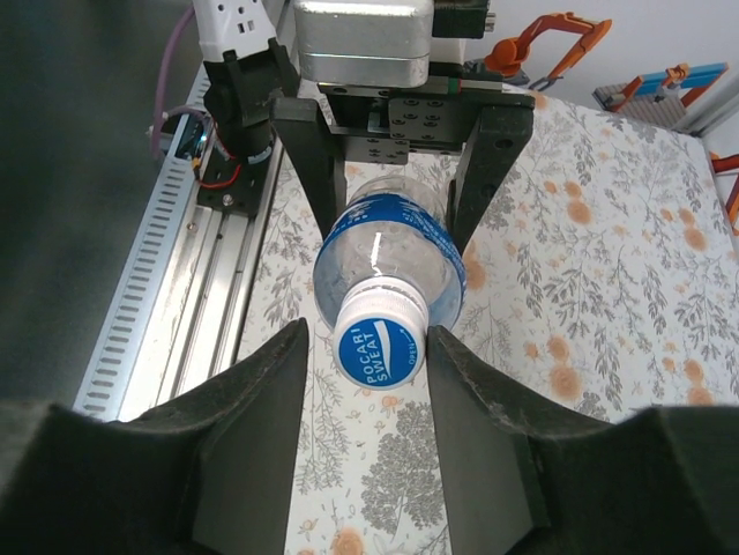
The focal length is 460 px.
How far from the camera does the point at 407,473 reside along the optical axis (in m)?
0.457

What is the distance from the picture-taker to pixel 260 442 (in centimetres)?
8.9

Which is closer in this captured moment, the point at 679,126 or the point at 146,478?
the point at 146,478

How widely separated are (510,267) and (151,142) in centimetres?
47.1

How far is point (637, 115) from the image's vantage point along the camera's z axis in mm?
863

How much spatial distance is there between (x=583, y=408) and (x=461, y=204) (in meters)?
0.416

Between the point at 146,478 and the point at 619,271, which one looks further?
the point at 619,271

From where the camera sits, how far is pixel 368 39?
13.6cm

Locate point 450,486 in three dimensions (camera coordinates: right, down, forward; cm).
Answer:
(1.9, 5.0, 10.7)

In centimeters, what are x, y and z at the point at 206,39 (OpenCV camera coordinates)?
(-15.6, -22.2, 42.3)

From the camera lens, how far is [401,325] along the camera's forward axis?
5.42 inches

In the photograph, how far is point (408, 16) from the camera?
0.426 feet

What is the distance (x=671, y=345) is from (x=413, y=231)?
0.585m

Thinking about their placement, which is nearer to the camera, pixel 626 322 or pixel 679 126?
pixel 626 322

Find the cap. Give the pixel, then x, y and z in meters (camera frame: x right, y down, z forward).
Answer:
[381, 345], at (0.003, 0.021, 0.141)

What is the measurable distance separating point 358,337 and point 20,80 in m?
0.633

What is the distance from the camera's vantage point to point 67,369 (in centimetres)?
42.6

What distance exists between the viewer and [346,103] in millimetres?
223
